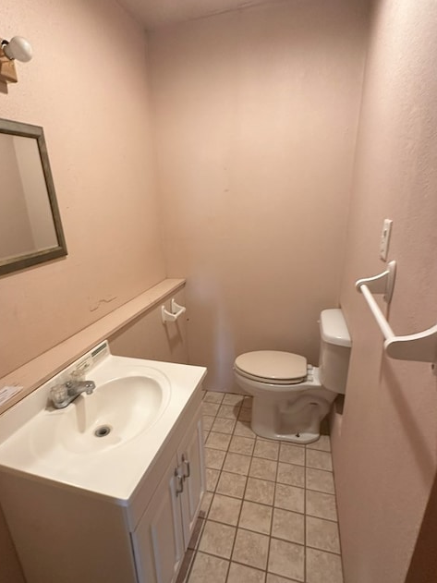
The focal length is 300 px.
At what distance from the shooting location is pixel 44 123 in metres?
1.12

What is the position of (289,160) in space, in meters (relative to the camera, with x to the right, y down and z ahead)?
(0.40, -0.75, 1.82)

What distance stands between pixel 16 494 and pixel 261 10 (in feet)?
7.75

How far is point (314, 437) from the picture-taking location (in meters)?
1.86

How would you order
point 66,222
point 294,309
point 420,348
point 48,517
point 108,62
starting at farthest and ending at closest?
point 294,309 → point 108,62 → point 66,222 → point 48,517 → point 420,348

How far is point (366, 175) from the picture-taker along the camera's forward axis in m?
1.39

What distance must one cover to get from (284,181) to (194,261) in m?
0.75

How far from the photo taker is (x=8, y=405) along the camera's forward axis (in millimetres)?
818

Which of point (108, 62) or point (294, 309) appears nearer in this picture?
point (108, 62)

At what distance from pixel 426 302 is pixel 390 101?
2.57 ft

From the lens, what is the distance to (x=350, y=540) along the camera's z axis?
1.08m

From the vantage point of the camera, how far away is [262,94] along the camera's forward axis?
5.80 feet

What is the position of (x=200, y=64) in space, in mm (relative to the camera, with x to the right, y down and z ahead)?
(-117, -1289, 1806)

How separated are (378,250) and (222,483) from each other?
1382 mm

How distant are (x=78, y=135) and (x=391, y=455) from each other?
1.59m

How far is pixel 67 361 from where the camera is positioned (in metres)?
1.06

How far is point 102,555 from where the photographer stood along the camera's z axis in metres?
0.73

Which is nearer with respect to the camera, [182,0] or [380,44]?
[380,44]

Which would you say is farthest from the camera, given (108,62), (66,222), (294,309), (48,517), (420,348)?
(294,309)

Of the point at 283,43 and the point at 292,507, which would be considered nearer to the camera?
the point at 292,507

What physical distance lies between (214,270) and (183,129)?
893 millimetres

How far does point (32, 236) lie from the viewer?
1.06 metres

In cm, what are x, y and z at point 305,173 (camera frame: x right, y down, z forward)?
(49, -67, 182)
